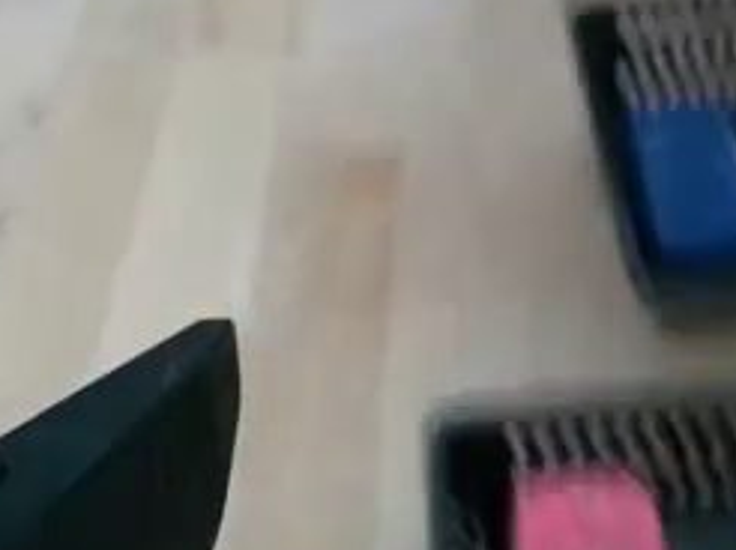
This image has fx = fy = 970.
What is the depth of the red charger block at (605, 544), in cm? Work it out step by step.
Real size ≈ 3.5 cm
Edge pixels: (513, 544), (662, 544)
Apparent size = 662 − 513 = 149 px
Distance from the camera = focal length × real size ÷ apparent size = 970 × 3.5 ÷ 149 = 22.8 cm
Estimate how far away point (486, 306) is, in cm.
31.2
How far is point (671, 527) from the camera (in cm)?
25.5
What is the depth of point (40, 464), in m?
0.071
